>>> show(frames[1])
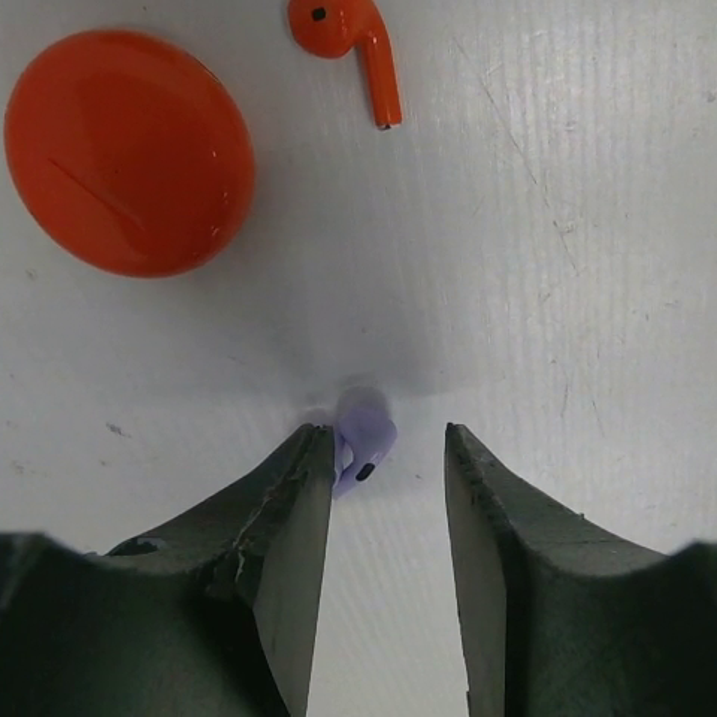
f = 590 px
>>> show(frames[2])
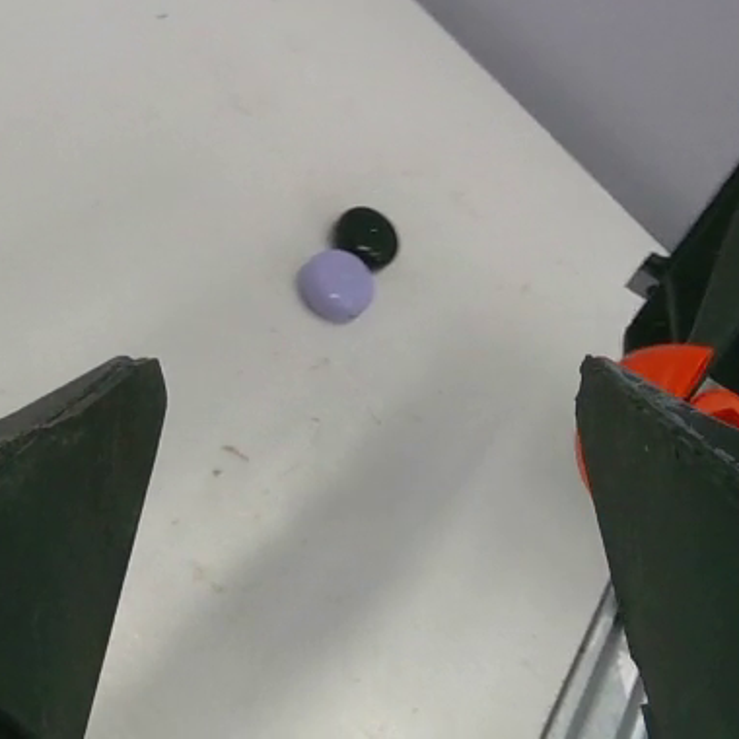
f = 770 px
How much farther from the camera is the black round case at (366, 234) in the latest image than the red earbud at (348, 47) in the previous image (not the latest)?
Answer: 41.8 centimeters
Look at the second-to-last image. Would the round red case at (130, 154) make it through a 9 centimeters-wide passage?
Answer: yes
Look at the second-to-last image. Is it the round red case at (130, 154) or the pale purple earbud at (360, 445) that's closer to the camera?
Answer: the round red case
